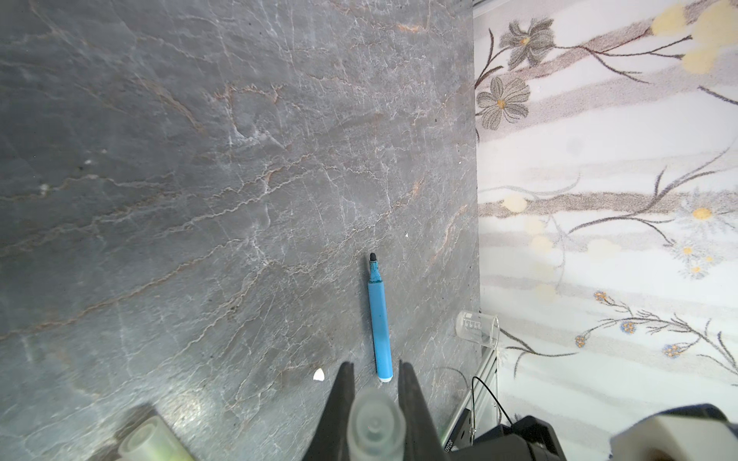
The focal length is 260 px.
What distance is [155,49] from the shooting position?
0.398 ft

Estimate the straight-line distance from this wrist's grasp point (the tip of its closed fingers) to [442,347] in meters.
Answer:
0.334

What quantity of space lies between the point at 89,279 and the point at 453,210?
0.397m

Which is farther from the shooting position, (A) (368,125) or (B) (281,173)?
(A) (368,125)

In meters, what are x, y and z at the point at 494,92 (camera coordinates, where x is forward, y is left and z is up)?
(0.557, -0.252, 0.273)

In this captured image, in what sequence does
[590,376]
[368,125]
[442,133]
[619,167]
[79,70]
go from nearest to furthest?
[79,70] → [368,125] → [442,133] → [619,167] → [590,376]

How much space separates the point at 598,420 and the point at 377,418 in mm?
731

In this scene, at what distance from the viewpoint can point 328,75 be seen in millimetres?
205

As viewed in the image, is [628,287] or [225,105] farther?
[628,287]

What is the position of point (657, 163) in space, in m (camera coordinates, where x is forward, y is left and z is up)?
(0.427, -0.464, 0.100)

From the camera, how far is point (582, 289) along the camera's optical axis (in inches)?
20.30

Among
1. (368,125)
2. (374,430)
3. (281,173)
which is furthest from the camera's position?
(368,125)

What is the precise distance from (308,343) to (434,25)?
0.398 meters

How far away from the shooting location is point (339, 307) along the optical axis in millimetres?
218

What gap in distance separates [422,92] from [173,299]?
1.059ft

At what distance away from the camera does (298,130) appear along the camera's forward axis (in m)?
0.184

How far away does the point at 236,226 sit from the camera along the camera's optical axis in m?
0.152

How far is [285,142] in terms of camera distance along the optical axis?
0.578ft

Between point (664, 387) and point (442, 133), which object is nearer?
point (442, 133)

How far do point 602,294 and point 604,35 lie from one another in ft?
1.431

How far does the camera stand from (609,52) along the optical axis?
0.441 metres

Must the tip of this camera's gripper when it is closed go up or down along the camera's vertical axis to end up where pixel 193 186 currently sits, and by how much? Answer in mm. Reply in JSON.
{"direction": "up", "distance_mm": 71}

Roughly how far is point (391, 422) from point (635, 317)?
632 millimetres

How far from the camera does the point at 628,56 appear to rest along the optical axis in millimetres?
429

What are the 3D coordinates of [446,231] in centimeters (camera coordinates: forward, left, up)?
(39.4, -10.5, -0.5)

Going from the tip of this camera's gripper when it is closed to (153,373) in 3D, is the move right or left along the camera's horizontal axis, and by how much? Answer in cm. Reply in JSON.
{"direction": "left", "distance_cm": 10.6}

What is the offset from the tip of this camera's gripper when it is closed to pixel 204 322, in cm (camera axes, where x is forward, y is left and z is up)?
(4.5, 9.3, 0.3)
